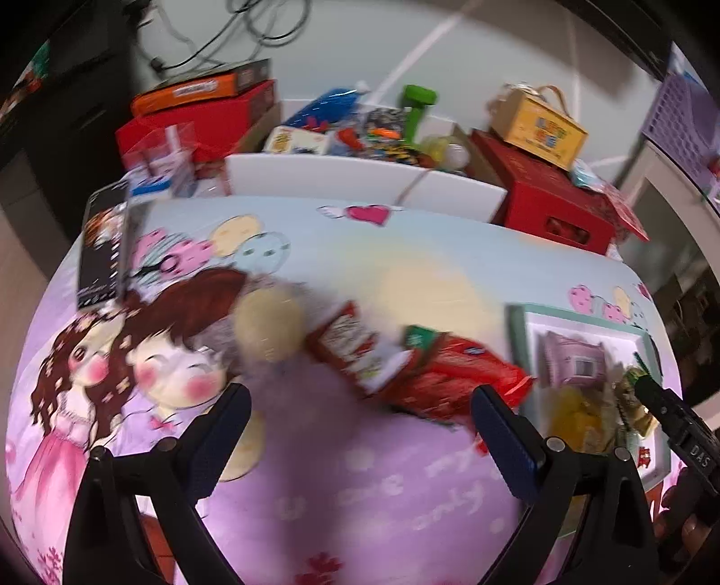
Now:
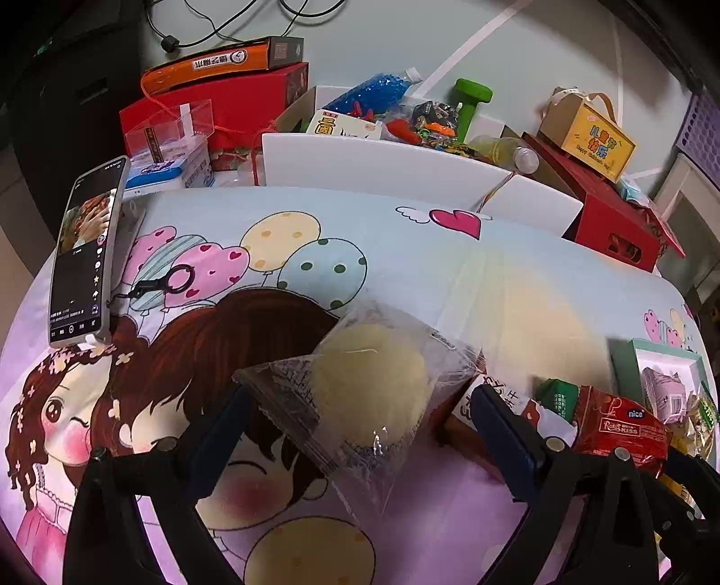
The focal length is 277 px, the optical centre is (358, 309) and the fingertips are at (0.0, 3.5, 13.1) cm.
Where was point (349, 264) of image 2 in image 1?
[277, 249]
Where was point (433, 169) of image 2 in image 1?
[359, 174]
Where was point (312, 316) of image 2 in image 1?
[247, 283]
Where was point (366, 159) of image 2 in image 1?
[304, 171]
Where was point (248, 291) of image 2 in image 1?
[211, 269]
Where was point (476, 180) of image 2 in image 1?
[395, 179]
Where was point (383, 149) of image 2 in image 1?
[318, 162]
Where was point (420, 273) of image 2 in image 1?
[326, 254]
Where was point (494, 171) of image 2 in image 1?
[409, 170]
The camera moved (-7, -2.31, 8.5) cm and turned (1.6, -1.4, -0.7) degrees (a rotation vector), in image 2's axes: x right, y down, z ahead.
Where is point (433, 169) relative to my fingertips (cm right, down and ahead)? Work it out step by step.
Same point in image 1: (359, 174)
Lens distortion: too large to triangulate
Depth ≈ 25.6 cm
Right of the camera ≈ 7.9 cm
Down from the camera ≈ -14.6 cm
Offset = (right, down, depth) - fingertips = (7.9, -14.6, 25.6) - (0.0, 3.5, 13.1) = (7.9, -18.1, 12.5) cm
Between the fingers? no
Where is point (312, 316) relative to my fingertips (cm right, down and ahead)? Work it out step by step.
Same point in image 1: (247, 283)
Lens distortion: too large to triangulate
Depth ≈ 16.1 cm
Right of the camera = (x - centre x) × depth / focal length = (312 - 358) × 16.1 / 277 = -2.7 cm
Down from the camera = (y - centre y) × depth / focal length = (316 - 309) × 16.1 / 277 = 0.4 cm
Offset = (right, down, depth) - fingertips = (-2.7, 0.4, 16.1) - (0.0, 3.5, 13.1) = (-2.7, -3.1, 3.0) cm
Between the fingers? no
